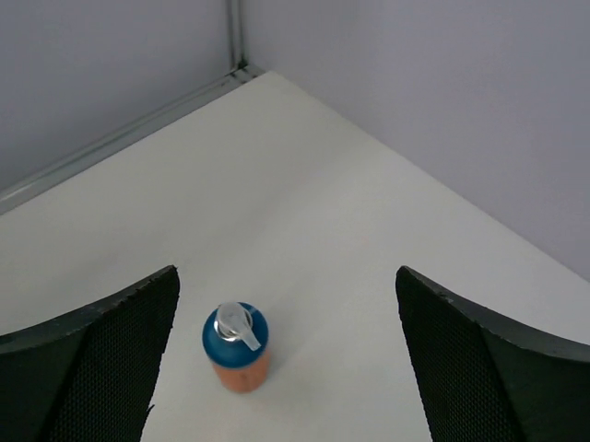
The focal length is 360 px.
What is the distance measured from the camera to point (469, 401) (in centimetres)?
8.9

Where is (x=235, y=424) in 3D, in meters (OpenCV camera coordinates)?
(-0.063, 0.213, 0.380)

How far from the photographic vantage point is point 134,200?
0.532 m

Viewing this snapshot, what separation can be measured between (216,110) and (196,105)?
2.19 inches

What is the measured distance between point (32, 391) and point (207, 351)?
0.794ft

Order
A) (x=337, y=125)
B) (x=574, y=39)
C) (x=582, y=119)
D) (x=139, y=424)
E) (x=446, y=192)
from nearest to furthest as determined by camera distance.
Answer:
(x=139, y=424) < (x=574, y=39) < (x=582, y=119) < (x=446, y=192) < (x=337, y=125)

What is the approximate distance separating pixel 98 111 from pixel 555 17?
66.3cm

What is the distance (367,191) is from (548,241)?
0.271 meters

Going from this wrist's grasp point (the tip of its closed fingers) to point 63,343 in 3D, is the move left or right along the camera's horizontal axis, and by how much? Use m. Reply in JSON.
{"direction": "left", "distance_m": 0.045}

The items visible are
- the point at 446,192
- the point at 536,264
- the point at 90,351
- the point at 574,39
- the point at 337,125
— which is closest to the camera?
the point at 90,351

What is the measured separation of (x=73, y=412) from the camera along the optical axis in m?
0.078

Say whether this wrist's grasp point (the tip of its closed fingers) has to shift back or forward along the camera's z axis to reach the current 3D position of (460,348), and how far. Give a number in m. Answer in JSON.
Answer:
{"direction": "back", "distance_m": 0.055}

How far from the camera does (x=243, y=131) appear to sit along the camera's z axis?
63.1 cm

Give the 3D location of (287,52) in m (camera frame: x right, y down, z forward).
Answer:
(-0.014, -0.318, 0.668)

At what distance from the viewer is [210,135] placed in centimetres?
61.8

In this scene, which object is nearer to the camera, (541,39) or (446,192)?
(541,39)

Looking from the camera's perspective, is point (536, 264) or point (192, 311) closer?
point (192, 311)

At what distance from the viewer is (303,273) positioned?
1.599 ft

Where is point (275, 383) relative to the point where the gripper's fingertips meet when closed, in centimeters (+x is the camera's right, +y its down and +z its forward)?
(-1.9, 16.0, 25.7)

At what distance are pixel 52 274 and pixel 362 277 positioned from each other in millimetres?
404

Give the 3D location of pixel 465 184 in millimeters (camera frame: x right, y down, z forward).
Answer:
(267, -62, 563)

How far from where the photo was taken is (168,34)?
631 mm

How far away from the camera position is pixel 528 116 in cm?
44.1

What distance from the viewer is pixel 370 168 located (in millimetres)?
603

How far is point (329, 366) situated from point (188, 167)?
1.201 ft

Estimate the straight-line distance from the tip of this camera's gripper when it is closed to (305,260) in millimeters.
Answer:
351

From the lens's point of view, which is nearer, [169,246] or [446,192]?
[169,246]
